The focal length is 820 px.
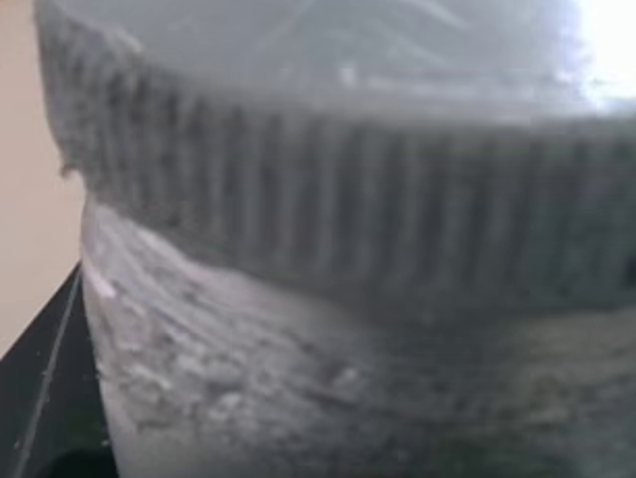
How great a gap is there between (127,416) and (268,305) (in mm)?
14

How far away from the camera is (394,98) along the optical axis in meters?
0.049

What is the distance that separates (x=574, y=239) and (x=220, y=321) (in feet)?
0.077

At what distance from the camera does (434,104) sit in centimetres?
4.9

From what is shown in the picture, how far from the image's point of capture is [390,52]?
0.054m

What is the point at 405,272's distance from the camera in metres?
0.053

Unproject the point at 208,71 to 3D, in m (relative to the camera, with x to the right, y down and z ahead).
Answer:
(-0.007, -0.011, 0.051)

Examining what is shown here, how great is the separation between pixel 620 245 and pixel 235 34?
29 mm

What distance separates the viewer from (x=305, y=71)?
51 millimetres

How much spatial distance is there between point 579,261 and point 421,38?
18mm

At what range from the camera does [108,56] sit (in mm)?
54

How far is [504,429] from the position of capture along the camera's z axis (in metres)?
0.058

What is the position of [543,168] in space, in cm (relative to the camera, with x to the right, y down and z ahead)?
(1.3, -0.4, 4.9)

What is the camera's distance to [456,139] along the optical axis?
48 mm

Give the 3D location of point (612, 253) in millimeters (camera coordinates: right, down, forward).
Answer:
(18, 1, 52)

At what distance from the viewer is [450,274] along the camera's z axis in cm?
5.3
